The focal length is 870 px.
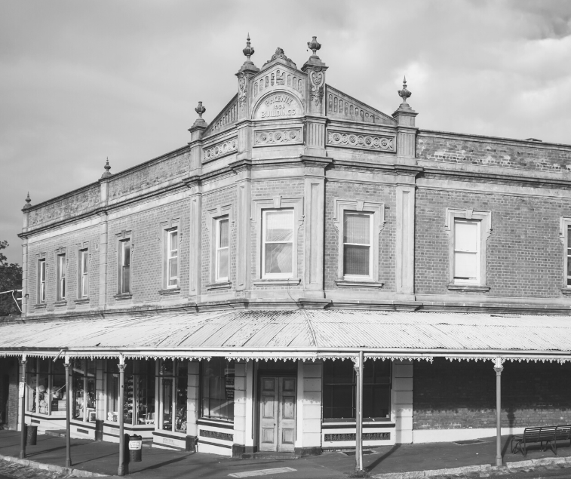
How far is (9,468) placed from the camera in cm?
2388

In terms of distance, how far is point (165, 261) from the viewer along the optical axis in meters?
27.8

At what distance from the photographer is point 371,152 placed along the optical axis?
23335 mm

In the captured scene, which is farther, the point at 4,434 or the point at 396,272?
the point at 4,434

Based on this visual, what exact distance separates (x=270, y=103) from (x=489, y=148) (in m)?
6.43

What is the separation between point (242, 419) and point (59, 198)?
57.3ft

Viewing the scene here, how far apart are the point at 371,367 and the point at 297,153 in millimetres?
5969

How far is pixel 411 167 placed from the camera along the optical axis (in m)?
23.4

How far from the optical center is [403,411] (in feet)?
75.1

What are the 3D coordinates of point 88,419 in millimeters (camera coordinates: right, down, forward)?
(-6965, 6353, 30895)

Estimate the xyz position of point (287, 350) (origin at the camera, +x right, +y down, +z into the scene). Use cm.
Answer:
(5, 249, 1948)

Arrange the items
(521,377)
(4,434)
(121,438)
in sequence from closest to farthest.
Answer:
(121,438)
(521,377)
(4,434)

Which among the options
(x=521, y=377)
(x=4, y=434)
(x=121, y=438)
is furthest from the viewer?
(x=4, y=434)

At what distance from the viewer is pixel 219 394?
24087 mm

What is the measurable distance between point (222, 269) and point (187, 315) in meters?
1.81

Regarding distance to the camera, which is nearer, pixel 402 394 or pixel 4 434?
pixel 402 394

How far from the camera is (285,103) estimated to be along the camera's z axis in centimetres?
2322

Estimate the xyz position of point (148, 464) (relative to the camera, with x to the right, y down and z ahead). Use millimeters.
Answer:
(-3459, 5697, 22080)

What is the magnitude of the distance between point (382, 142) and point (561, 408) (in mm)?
9265

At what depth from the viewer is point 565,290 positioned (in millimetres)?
25081

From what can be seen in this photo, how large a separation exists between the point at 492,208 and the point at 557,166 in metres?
2.59

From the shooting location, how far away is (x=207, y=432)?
23975 mm
